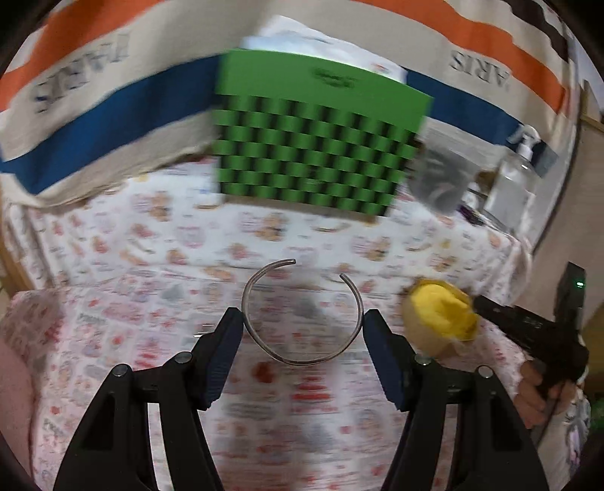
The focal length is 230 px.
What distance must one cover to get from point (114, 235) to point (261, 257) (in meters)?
0.20

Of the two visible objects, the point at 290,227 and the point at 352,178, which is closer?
the point at 352,178

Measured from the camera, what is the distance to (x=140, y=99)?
0.473 ft

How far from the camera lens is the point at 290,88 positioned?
0.14 metres

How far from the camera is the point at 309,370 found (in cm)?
22.3

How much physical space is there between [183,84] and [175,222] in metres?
0.15

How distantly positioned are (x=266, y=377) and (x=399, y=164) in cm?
24.0

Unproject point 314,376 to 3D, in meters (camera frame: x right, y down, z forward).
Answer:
(0.015, 0.130, 0.217)

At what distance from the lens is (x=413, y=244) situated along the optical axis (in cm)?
27.9

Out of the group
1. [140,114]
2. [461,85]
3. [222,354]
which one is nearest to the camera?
[222,354]

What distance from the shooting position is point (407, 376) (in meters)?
0.06

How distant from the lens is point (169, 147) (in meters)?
0.21

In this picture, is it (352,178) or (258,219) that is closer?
(352,178)

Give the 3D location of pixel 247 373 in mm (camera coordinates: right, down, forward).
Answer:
(-52, 121, 204)

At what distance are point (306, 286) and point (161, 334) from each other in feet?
0.65

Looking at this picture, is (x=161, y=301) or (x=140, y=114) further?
(x=161, y=301)

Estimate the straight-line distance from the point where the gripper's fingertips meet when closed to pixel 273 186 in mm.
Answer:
118

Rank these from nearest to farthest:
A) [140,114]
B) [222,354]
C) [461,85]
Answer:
[222,354]
[140,114]
[461,85]

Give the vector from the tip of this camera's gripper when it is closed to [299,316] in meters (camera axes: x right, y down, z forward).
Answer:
(-0.001, 0.044, 0.147)

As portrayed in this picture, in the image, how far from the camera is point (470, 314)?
26.9 centimetres

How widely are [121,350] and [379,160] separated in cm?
32.8

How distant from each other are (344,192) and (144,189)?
0.702ft

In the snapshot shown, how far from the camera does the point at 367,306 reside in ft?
1.01

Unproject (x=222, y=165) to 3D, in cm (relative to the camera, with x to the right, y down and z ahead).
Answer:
(-6.7, -7.5, 18.3)

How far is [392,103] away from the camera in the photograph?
0.15m

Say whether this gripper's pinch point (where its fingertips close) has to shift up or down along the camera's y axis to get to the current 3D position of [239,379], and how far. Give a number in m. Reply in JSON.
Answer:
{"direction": "down", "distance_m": 0.090}

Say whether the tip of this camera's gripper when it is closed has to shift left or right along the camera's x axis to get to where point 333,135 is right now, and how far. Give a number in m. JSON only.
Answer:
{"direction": "right", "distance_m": 0.027}
